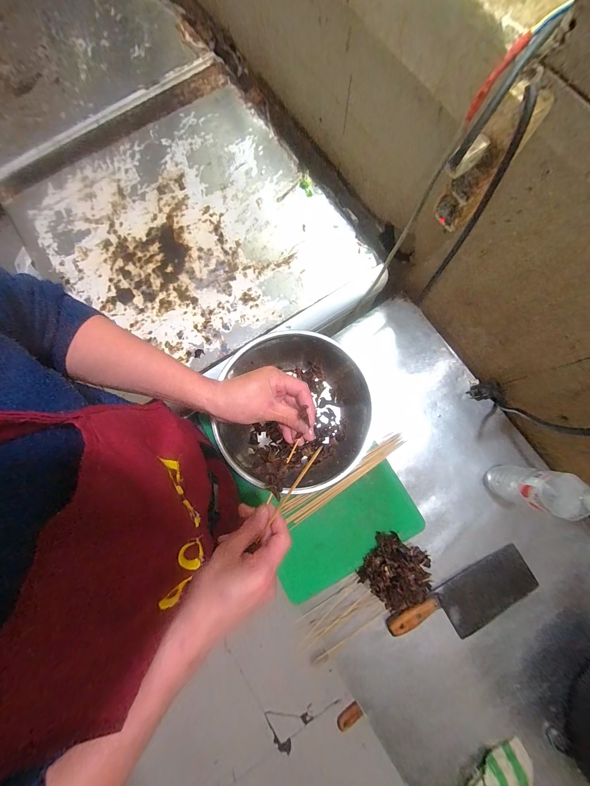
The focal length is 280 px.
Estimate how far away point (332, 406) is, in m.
0.539
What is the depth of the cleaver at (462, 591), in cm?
57.7
